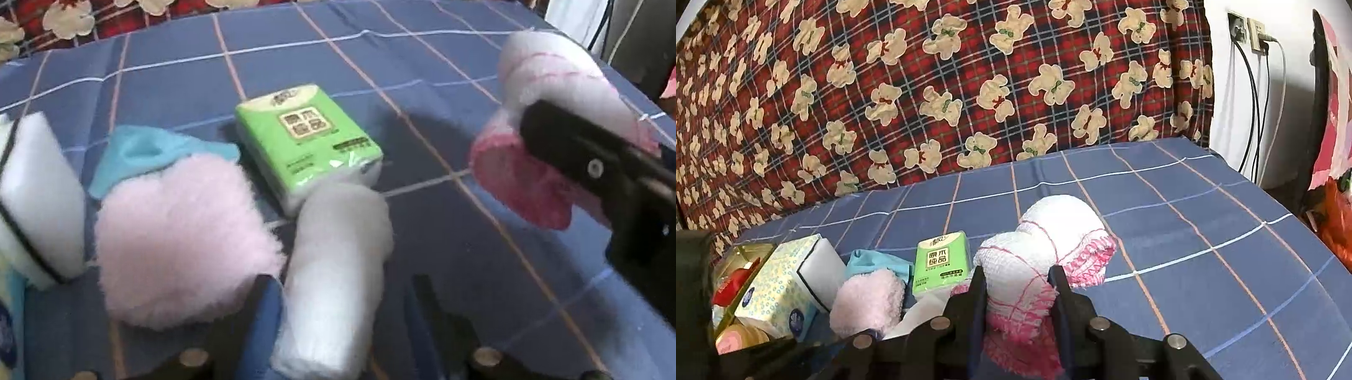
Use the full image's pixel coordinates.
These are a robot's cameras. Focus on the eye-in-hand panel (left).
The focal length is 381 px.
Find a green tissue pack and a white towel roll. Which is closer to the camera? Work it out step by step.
Green tissue pack: pixel (306, 143), depth ≈ 17.0 cm
White towel roll: pixel (334, 292), depth ≈ 11.3 cm
Compare the depths: 11.3 < 17.0
Closer to the camera: white towel roll
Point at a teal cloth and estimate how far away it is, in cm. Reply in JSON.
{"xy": [148, 153], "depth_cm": 15.2}
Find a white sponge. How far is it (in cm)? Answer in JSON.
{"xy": [40, 194], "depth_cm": 11.2}
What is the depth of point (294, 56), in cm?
28.9
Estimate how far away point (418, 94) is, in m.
0.260
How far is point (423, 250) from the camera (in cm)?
16.8
